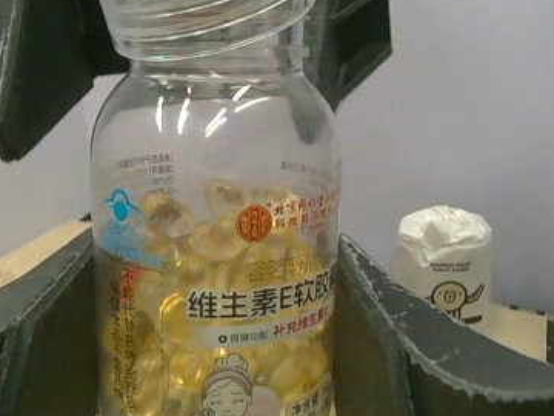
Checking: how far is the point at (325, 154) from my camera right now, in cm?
roughly 11.4 cm
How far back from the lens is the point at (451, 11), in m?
roughly 0.673 m
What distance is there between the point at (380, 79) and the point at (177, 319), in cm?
roughly 66.5 cm
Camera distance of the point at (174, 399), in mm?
roughly 110 mm
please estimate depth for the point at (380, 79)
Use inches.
roughly 28.8 in
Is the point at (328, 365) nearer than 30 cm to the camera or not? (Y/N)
Y
